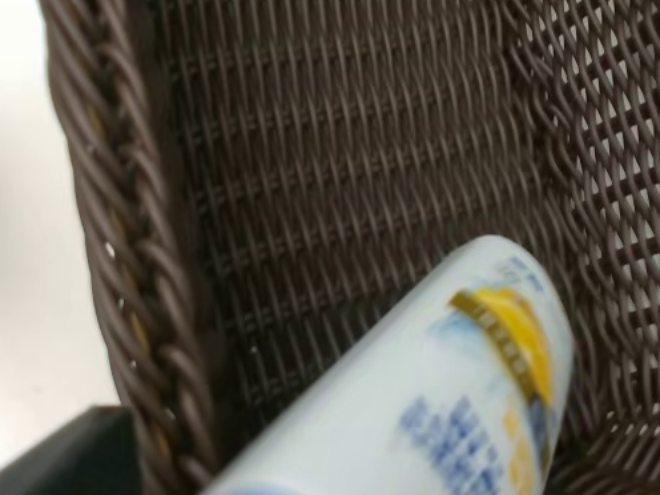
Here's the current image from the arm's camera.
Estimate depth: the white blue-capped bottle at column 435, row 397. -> approx. 17.6cm
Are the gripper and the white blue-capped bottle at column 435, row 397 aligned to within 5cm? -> yes
